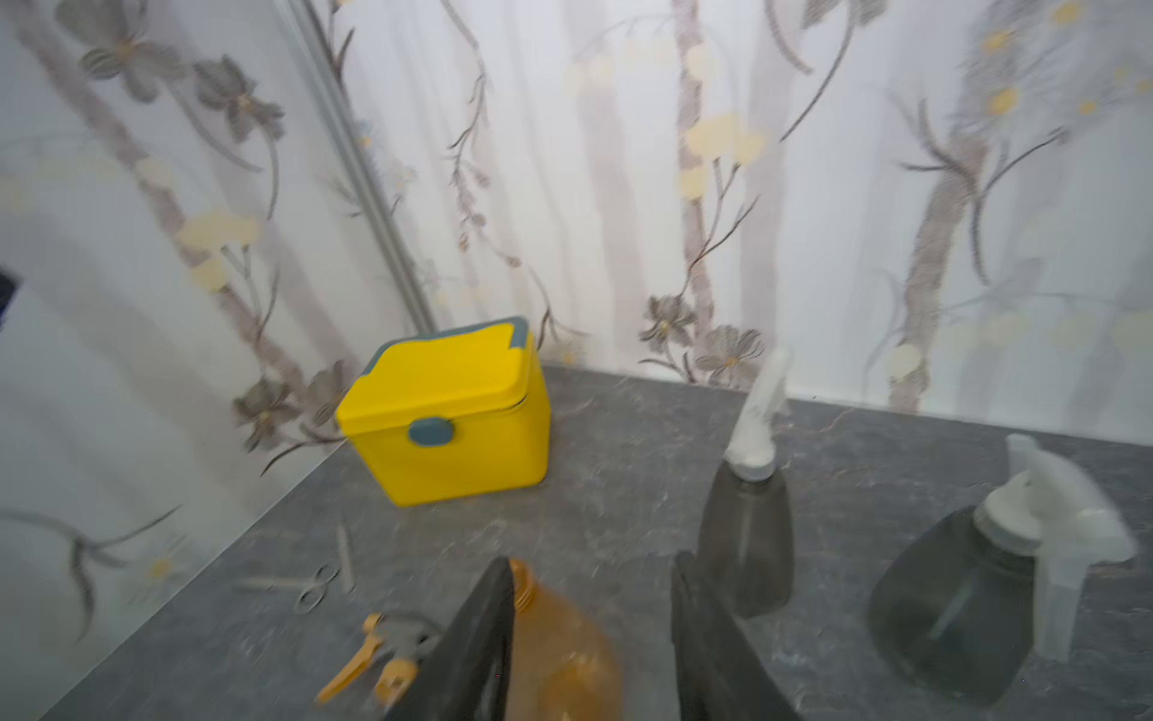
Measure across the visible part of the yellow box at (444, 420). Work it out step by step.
True size ≈ 19.8 cm
Endpoints: (427, 336), (460, 495)
Size in pixels = √((460 - 427)² + (495 - 336)²) = 162 px
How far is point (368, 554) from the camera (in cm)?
48.4
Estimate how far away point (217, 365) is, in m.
0.55
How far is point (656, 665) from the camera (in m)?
0.34
